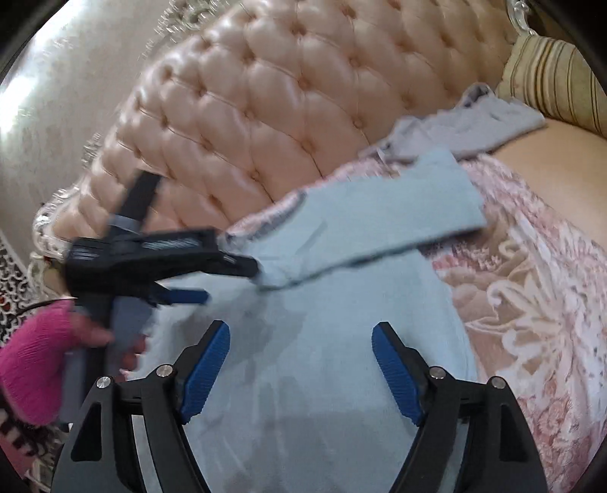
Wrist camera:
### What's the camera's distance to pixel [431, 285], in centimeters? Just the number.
12.8

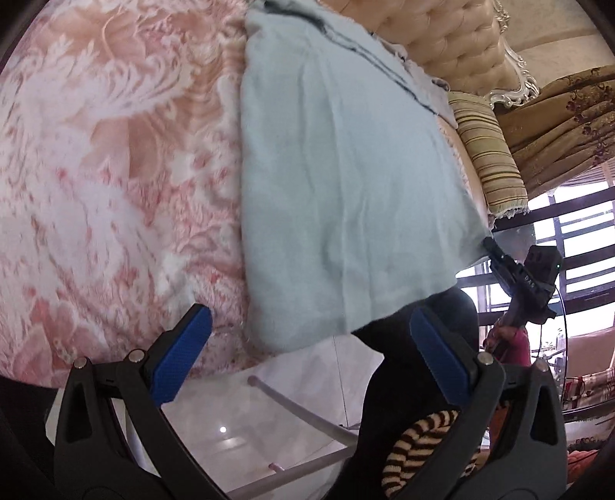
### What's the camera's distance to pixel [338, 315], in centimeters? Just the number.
14.1

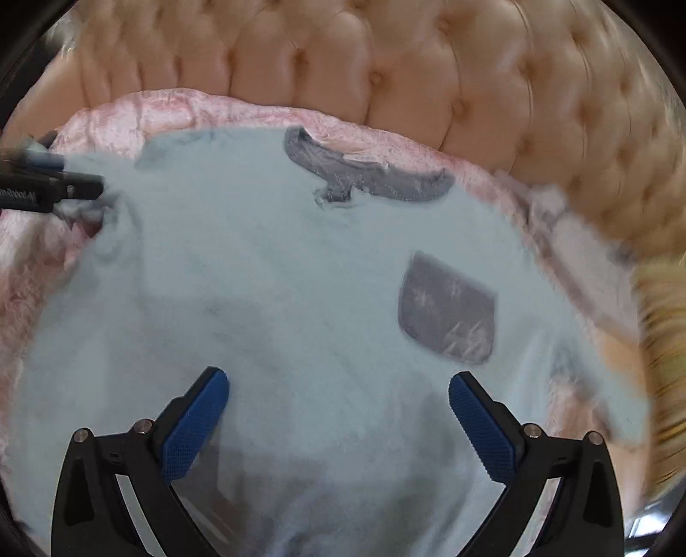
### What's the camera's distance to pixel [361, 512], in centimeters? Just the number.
8.9

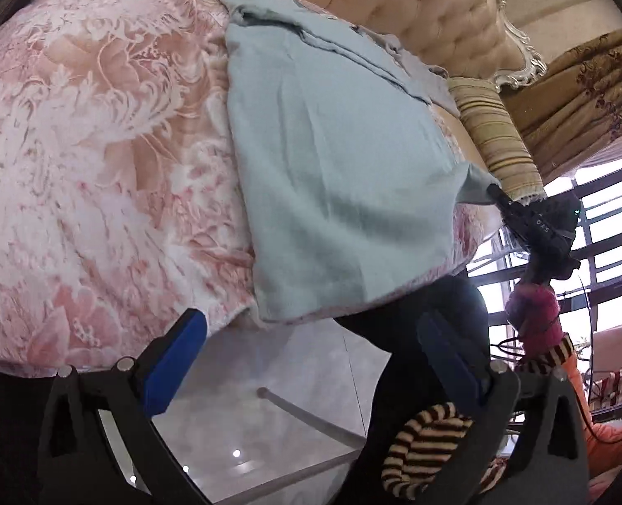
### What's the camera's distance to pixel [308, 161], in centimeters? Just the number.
17.9

